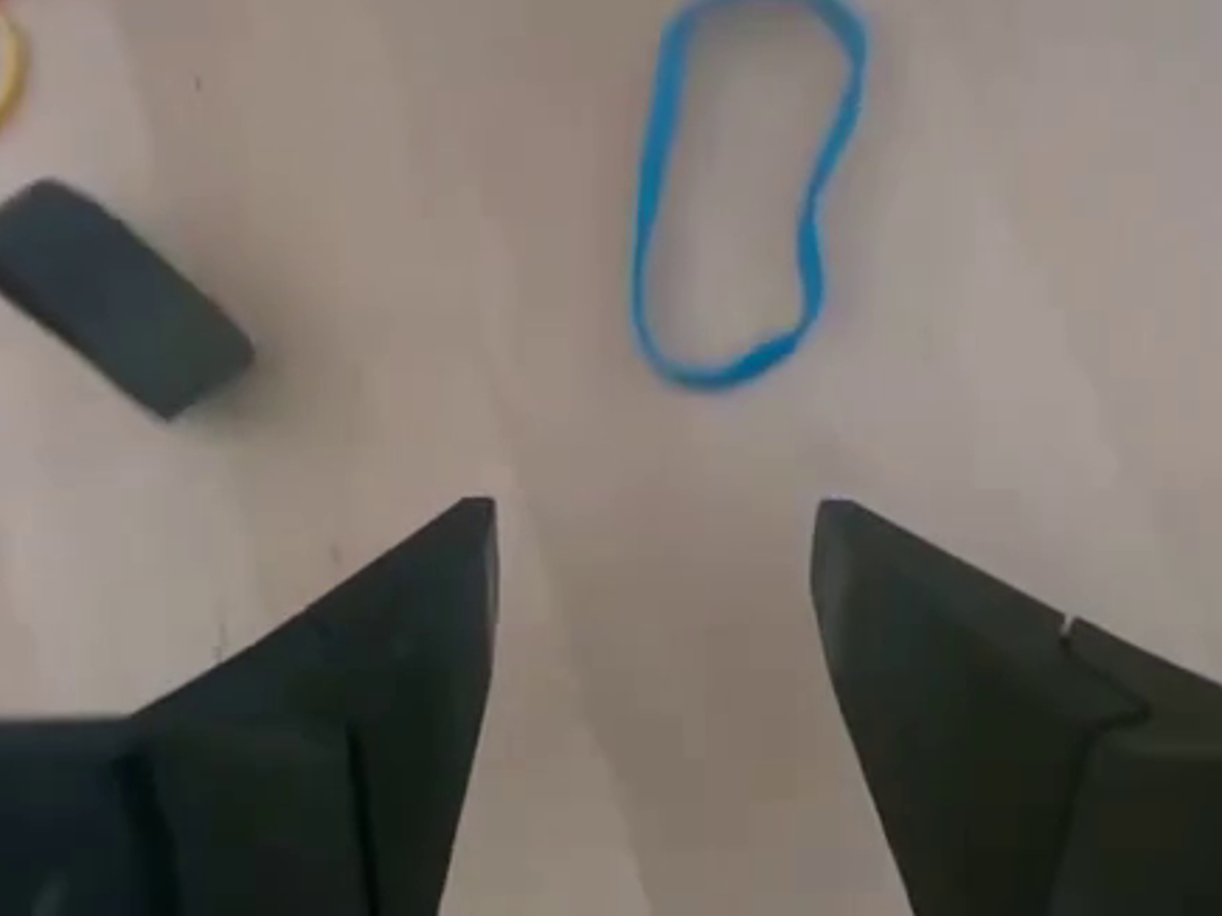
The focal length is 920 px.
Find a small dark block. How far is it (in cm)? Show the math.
Location: (49, 245)
Edge pixels: (67, 343), (146, 244)
Apparent size = sqrt((146 - 67)^2 + (343 - 244)^2) = 127 px
True size: about 2.1 cm
Distance from the camera = focal length * true size / apparent size = 920 * 2.1 / 127 = 15.2 cm
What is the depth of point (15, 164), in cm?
17.6
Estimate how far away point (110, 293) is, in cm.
15.0
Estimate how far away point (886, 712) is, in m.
0.09
